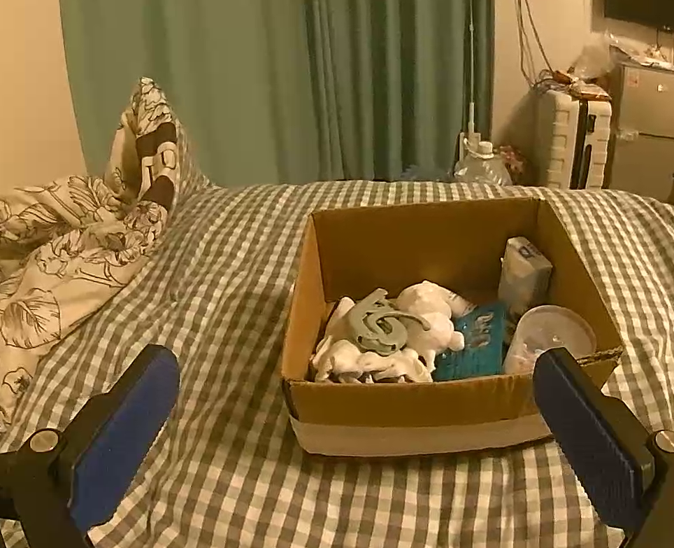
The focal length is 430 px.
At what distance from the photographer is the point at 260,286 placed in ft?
1.500

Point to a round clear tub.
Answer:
(553, 332)

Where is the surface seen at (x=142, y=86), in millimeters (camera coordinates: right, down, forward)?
(-274, -253, 515)

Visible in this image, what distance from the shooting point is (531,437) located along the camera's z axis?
278 mm

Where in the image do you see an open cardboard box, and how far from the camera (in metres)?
(407, 406), 0.246 metres

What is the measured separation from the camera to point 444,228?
0.384 m

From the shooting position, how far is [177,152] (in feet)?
1.679

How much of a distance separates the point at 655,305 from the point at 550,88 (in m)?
1.639

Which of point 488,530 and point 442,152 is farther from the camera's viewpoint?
point 442,152

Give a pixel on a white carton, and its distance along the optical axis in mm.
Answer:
[525, 274], 347 mm

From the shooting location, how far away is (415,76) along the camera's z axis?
1.983m

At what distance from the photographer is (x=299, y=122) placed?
6.312ft

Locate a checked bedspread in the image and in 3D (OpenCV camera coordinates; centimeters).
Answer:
(372,539), at (2.2, 18.4, 25.7)

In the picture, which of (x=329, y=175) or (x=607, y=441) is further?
(x=329, y=175)

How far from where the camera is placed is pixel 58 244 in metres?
0.454

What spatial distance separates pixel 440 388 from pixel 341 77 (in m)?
2.132

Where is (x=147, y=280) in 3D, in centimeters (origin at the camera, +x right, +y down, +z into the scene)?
(-22.8, 1.2, 48.3)

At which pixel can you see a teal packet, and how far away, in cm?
[474,343], 34.6 cm

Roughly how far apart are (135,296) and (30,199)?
0.203 metres

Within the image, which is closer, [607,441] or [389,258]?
[607,441]

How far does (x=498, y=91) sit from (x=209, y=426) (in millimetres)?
2109

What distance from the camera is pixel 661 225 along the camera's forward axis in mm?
444
